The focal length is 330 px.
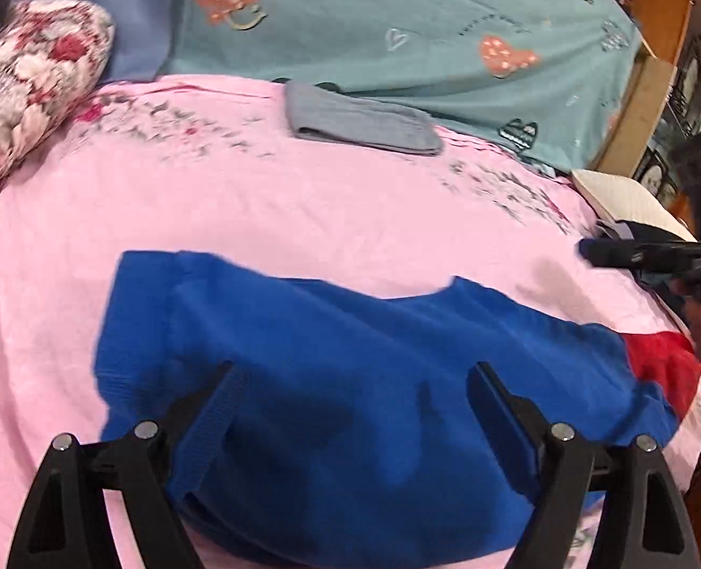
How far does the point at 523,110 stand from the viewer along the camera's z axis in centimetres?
65.5

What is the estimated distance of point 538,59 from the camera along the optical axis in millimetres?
536

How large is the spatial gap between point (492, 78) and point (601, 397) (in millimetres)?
677

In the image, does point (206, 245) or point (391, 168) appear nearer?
point (206, 245)

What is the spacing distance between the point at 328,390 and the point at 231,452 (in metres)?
0.048

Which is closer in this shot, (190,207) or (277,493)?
(277,493)

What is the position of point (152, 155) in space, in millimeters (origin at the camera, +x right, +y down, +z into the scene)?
(-219, -141, 293)

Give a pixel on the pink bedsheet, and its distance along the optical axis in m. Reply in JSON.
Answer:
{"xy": [299, 214], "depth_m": 0.293}

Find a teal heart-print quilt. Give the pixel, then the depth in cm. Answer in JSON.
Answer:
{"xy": [406, 17], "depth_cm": 46.7}

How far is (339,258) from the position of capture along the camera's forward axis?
0.875ft

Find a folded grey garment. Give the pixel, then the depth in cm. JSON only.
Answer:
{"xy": [358, 118], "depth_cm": 47.7}

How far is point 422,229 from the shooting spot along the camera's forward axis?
341mm

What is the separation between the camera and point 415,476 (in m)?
0.117

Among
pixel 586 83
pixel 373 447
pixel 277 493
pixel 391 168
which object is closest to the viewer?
pixel 277 493

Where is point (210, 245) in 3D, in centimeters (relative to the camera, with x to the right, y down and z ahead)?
(-10.6, -2.9, 23.2)

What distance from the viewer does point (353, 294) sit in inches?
7.46

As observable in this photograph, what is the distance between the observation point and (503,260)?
350 millimetres

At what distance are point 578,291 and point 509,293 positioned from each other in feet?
0.499

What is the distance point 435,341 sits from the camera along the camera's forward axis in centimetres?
17.8

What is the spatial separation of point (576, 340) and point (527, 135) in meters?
0.707
